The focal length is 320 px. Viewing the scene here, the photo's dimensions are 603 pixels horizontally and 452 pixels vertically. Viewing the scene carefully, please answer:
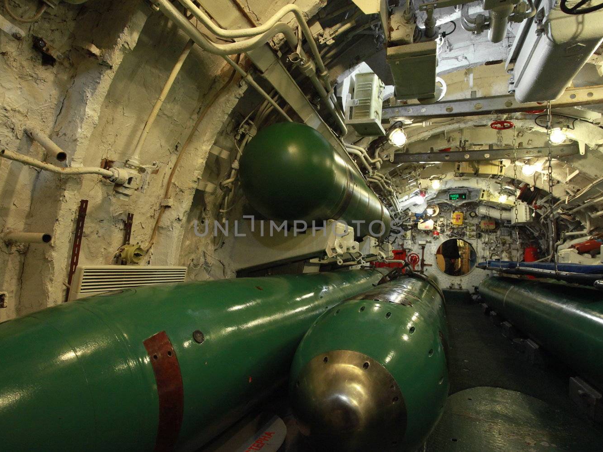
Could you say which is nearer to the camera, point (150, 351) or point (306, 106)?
point (150, 351)

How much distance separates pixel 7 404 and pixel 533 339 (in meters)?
4.94

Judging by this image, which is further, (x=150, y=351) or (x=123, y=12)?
(x=123, y=12)

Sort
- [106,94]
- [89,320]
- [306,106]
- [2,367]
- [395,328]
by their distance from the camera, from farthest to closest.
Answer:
[306,106] > [106,94] > [395,328] > [89,320] > [2,367]

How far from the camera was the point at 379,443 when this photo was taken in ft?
4.57

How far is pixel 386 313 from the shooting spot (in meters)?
1.82

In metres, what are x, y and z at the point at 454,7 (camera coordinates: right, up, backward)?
(1.85, 2.65, -3.93)

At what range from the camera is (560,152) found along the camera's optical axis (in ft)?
21.6

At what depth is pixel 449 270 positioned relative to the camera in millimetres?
13295

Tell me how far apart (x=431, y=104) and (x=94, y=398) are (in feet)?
18.1

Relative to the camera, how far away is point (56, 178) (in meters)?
1.88

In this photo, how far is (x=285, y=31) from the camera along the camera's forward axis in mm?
2581

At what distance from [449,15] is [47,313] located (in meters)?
4.96

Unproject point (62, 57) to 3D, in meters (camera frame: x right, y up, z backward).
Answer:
(-1.44, 1.01, -1.91)

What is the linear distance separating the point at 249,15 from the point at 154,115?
1.29m

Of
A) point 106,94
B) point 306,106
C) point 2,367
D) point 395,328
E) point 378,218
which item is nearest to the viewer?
point 2,367

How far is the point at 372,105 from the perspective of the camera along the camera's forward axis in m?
4.56

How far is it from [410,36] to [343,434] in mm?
2959

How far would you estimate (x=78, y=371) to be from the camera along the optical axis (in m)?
1.11

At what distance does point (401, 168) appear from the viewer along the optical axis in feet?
30.2

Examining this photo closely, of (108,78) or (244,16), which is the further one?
(244,16)

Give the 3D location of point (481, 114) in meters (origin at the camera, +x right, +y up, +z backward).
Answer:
(2.82, 1.75, -5.10)

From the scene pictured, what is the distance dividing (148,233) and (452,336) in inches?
196
